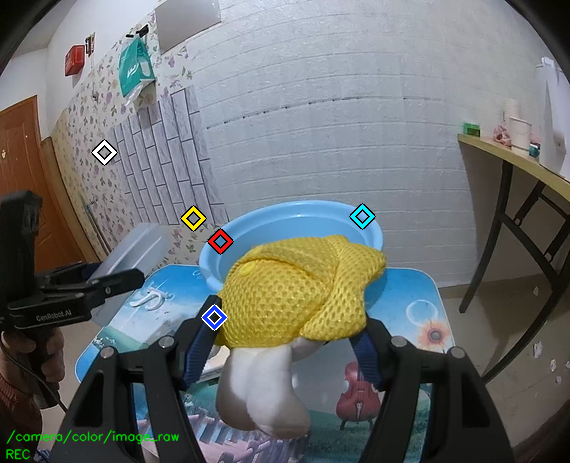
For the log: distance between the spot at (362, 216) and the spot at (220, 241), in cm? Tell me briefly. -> Just about 22.4 cm.
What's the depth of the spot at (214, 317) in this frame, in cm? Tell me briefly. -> It's roughly 9.6 cm from the lens.
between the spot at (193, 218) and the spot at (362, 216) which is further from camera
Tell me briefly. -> The spot at (193, 218) is further away.
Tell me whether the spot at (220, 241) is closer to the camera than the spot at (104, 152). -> Yes
